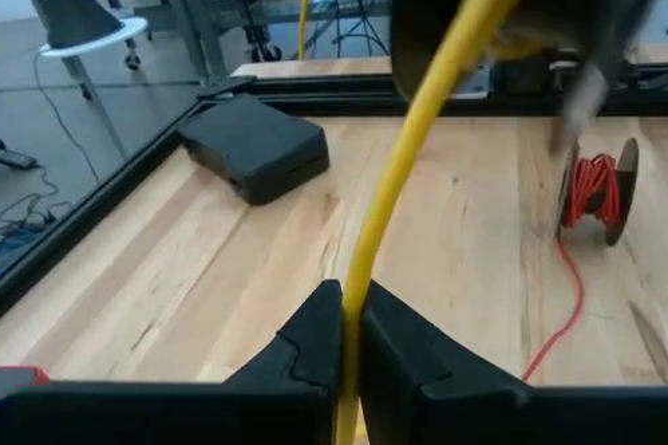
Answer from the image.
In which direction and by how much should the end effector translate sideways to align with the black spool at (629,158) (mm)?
Right 184 mm
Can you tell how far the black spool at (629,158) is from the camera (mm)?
262 mm
